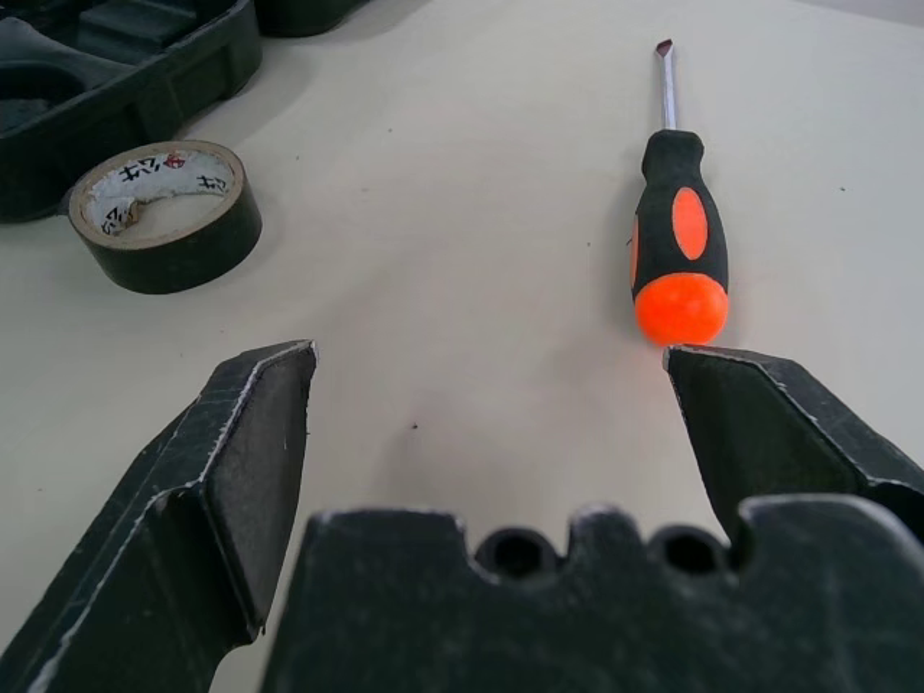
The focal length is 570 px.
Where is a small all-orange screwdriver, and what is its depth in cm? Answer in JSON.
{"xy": [679, 237], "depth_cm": 14.7}
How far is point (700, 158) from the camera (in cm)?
18.4
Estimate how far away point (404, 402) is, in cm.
13.7
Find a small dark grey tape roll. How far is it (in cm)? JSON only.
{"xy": [184, 259], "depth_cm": 15.9}
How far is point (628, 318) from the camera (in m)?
0.16
